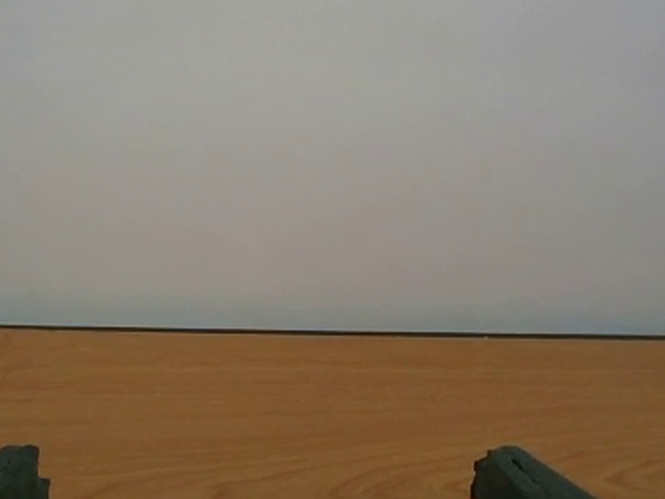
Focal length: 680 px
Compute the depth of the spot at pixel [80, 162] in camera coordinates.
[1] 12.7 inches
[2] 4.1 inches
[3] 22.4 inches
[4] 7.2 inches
3
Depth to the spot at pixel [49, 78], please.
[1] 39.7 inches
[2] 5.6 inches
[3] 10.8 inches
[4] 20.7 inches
4
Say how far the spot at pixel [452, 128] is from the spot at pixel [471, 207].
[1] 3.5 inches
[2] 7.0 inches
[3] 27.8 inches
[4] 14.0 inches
1
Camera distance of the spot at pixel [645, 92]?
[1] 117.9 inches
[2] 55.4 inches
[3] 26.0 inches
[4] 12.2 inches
3
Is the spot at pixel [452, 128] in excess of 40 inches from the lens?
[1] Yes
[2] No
2
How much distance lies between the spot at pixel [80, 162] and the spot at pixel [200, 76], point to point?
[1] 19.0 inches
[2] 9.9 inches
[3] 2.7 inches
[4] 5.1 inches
4
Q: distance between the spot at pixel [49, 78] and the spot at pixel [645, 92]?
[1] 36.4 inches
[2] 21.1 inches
2
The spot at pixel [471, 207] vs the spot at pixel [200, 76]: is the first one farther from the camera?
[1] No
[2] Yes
2
